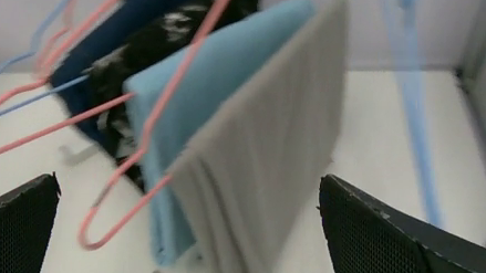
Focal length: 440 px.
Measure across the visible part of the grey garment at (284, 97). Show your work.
Real size ≈ 28.7 cm
Edge pixels: (203, 255), (334, 1)
Size in the image = √((334 − 203)² + (255 − 1)²) = 286 px
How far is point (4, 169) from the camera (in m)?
0.725
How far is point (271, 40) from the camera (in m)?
0.462
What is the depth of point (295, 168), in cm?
50.6
